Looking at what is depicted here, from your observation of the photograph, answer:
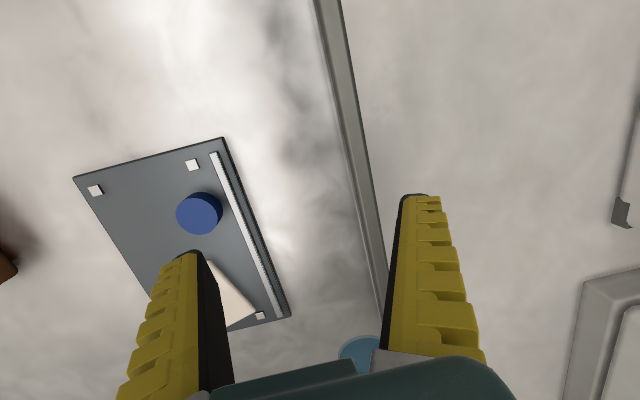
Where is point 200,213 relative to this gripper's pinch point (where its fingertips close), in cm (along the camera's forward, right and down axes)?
(13.0, -12.0, -1.0)

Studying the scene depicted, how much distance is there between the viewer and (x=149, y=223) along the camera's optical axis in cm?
29.0

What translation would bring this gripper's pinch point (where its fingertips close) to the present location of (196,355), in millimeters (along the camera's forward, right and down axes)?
(-66, -27, 20)

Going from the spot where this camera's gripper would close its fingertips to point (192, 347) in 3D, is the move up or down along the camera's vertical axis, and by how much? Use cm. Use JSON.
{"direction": "down", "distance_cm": 1.9}

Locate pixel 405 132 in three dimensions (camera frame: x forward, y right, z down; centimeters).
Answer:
(112.4, 38.6, -30.4)

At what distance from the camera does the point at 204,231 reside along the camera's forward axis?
0.906 ft

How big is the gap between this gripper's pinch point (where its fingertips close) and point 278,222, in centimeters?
17.8

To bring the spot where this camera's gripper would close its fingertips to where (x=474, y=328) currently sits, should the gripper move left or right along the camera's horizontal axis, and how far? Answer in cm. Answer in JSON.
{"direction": "right", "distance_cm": 4.3}

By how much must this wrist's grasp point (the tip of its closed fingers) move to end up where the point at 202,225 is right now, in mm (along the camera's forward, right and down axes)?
(135, -121, 3)

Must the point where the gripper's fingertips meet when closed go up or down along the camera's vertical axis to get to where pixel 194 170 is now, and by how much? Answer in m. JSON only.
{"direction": "up", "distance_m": 0.057}

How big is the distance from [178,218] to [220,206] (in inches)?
1.73

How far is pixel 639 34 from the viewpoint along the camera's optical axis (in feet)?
3.406

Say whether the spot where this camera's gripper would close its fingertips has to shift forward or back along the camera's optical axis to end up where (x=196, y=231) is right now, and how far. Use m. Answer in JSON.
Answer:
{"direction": "forward", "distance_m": 0.137}

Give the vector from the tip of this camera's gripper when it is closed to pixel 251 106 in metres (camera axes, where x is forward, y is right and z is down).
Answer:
(0.123, -0.063, -0.122)

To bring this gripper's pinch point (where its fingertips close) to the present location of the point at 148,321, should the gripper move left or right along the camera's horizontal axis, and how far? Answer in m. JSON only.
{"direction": "left", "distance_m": 0.051}

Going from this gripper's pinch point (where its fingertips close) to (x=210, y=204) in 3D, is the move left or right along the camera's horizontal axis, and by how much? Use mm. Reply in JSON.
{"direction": "left", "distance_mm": 108}

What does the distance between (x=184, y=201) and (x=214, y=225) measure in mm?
39

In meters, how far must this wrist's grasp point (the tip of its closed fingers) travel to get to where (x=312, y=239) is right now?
0.186

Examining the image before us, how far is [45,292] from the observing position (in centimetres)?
32.6

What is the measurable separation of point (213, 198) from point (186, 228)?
1.70 inches
